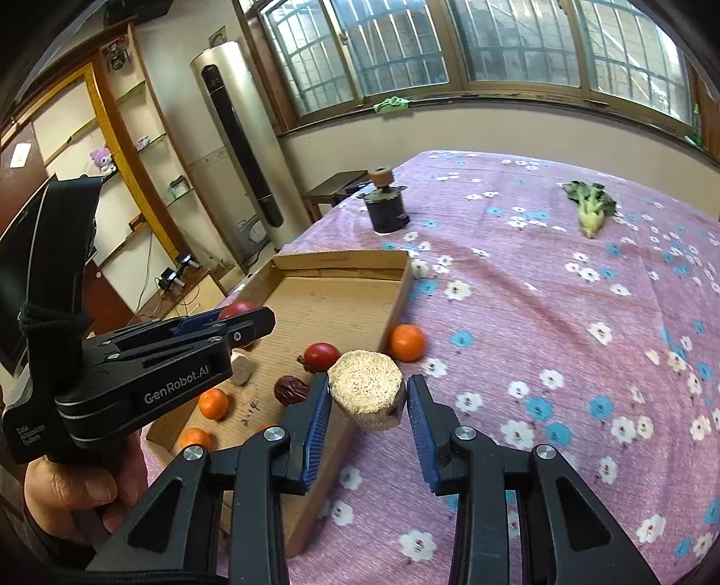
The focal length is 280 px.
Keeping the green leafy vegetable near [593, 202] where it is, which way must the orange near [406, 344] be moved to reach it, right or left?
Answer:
right
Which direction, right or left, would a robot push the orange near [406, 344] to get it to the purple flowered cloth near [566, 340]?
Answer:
right
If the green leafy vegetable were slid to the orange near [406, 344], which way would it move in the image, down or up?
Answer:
down
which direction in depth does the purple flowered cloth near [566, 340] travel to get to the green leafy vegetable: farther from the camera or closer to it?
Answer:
farther
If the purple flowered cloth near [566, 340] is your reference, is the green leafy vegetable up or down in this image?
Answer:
up
